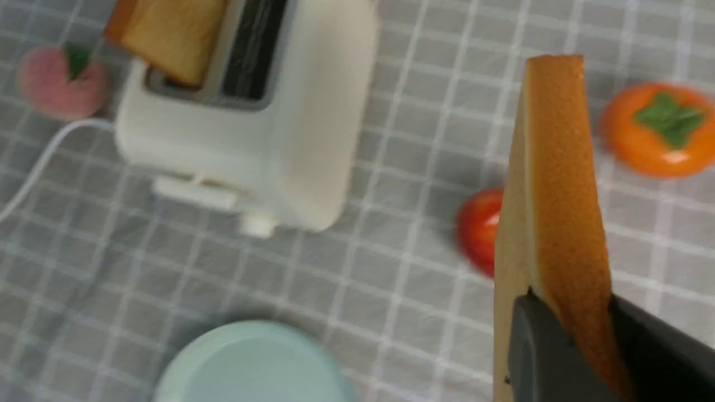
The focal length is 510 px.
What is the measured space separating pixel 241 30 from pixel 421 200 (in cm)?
21.2

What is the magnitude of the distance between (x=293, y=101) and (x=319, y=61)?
0.145ft

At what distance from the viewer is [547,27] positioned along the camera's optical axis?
1.640 feet

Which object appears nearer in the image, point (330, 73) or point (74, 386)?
point (330, 73)

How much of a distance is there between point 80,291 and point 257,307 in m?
0.185

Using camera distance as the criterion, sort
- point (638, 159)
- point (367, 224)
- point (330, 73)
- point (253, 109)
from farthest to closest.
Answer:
point (367, 224) → point (638, 159) → point (330, 73) → point (253, 109)

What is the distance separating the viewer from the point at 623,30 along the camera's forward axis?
1.593 feet

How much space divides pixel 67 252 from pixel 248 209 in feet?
0.781

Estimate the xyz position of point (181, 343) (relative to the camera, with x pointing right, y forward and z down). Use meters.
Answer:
(-0.172, 0.470, 0.123)

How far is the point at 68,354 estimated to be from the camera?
48.5 centimetres

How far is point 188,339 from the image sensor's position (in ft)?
1.540

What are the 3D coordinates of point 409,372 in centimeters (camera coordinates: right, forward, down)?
(3.4, 42.6, 13.6)

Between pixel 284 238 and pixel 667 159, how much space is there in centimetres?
32.8

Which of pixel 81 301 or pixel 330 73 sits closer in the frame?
pixel 330 73

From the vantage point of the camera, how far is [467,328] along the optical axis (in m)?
0.427

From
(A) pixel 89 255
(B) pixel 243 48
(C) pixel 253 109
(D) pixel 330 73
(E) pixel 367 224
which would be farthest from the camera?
(A) pixel 89 255

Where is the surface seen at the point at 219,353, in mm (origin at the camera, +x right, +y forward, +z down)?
(-133, 455, 128)

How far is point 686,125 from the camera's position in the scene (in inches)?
15.50

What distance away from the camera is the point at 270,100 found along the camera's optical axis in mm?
328

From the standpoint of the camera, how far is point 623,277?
1.371ft

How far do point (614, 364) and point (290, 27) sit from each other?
0.309 m

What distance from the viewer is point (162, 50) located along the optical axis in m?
0.320
